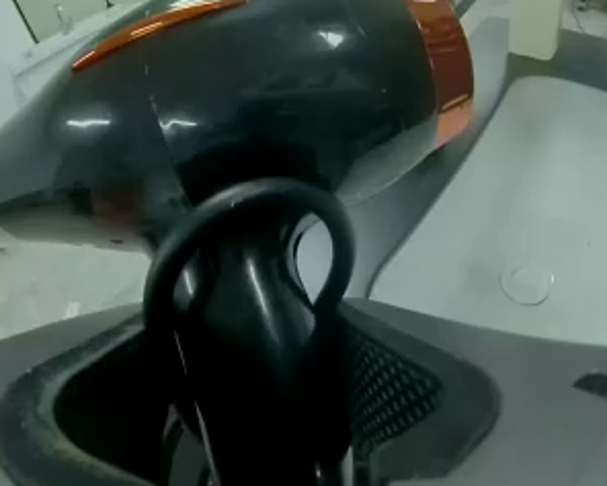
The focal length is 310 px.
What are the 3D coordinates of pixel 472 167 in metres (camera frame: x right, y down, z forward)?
(0.164, -0.064, 0.280)

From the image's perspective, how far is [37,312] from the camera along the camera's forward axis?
1.13 m

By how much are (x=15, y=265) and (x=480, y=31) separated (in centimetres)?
211.4

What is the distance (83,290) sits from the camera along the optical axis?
1188 millimetres

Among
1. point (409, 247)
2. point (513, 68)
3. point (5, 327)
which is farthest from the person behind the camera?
point (5, 327)

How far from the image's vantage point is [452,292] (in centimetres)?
29.1

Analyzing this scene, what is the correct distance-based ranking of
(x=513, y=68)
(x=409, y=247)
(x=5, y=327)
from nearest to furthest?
(x=409, y=247) → (x=513, y=68) → (x=5, y=327)

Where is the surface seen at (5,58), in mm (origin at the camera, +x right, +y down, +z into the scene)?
(-2188, -1217, 1346)

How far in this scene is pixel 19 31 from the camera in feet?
4.33

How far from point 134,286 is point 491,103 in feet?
4.25

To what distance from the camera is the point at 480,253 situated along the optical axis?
0.29 metres

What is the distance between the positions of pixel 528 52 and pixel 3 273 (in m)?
2.20

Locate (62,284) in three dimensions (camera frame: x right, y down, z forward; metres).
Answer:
(-1.085, 0.255, 1.212)

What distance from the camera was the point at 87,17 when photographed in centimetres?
167.7

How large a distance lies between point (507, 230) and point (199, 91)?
1.031 ft

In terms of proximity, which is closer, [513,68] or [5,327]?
[513,68]

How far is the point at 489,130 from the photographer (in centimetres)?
29.9

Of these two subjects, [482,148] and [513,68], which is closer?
[482,148]

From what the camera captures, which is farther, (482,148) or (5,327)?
(5,327)

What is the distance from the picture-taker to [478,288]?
29.5 centimetres

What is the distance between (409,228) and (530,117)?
0.709 ft

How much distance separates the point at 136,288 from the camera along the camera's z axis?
1.17 meters
